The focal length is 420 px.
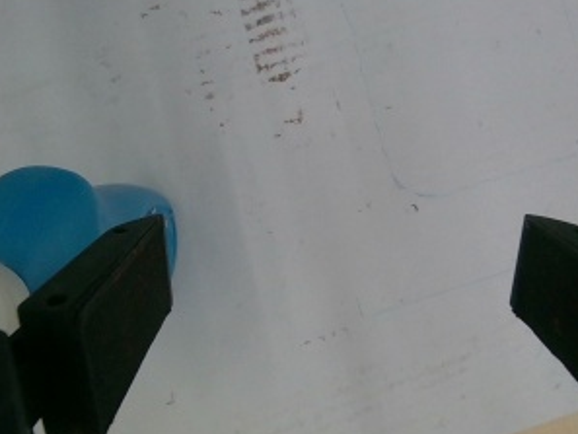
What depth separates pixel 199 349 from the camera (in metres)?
0.31

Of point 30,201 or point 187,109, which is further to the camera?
point 187,109

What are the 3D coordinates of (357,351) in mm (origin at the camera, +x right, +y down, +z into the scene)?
(51, 101, 318)

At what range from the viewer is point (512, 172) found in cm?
33.0

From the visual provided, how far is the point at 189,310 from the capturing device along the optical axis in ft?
1.02

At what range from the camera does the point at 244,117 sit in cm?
31.5

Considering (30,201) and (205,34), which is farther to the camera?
(205,34)

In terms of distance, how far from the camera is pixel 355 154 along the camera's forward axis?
12.63 inches

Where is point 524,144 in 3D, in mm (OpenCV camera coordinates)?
(189, -58, 331)

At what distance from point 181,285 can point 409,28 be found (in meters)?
0.26

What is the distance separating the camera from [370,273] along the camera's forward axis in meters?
0.32

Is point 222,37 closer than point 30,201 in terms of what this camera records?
No

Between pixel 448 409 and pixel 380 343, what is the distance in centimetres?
7.5

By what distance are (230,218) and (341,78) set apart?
136 mm

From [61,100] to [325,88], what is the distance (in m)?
0.19

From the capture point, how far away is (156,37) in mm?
311

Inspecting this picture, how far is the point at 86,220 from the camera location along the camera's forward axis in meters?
0.16

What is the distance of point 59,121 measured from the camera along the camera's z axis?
1.002ft

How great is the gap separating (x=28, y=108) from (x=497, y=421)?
42.3 centimetres

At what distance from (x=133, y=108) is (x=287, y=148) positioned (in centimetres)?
11.6

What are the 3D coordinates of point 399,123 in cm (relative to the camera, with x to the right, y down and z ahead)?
(8.6, -7.2, 32.4)
